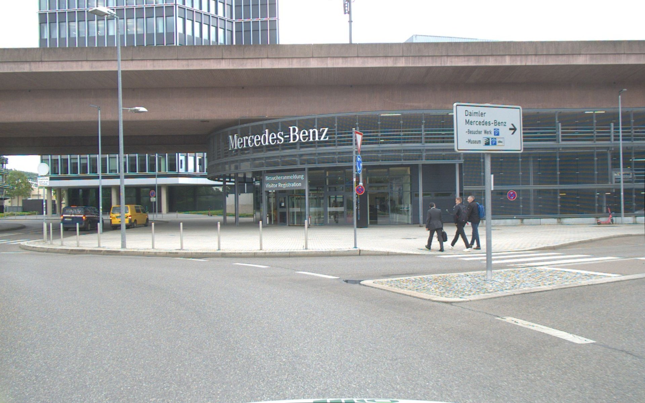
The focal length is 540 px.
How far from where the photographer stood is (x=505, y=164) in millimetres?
39025

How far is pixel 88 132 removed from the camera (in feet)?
147

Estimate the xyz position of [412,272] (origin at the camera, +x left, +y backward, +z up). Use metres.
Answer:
(-1.98, -12.61, -1.65)

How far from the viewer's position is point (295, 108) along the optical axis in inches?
1584

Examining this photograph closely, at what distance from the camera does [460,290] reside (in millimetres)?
9761

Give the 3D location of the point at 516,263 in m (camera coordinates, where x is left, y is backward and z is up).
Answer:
(-4.96, -14.27, -1.63)

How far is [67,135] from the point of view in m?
46.0

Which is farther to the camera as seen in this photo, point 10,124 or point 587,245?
point 10,124

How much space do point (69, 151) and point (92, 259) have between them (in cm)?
4667

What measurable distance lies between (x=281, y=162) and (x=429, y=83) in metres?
12.6

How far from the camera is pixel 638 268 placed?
1227 cm

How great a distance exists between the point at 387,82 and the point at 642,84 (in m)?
19.3

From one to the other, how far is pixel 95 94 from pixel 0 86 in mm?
6523

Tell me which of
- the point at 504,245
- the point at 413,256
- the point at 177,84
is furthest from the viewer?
the point at 177,84

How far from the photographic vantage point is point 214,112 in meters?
40.2

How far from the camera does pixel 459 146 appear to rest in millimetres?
10434

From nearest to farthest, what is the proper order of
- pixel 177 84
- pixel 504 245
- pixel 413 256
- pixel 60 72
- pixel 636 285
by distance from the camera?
pixel 636 285, pixel 413 256, pixel 504 245, pixel 60 72, pixel 177 84

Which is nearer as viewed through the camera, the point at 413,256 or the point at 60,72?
the point at 413,256

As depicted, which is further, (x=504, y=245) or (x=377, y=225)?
(x=377, y=225)

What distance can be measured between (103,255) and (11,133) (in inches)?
1256

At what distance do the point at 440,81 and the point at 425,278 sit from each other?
30826 millimetres

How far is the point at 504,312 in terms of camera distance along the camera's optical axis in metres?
7.80

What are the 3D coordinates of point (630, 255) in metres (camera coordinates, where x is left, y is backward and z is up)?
(-8.85, -15.88, -1.59)
